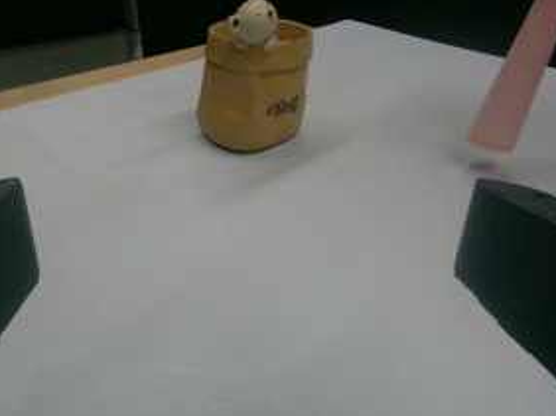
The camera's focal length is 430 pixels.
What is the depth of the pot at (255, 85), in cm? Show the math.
Physical size ≈ 7.3 cm
Edge pixels: (205, 64), (306, 79)
Size in the image = √((306 - 205)² + (79 - 64)²) = 102 px
Distance = focal length × physical size / size in the image = 430 × 7.3 / 102 = 30.8 cm
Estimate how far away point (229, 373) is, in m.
0.173
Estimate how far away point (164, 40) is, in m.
1.893
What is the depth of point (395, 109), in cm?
39.5
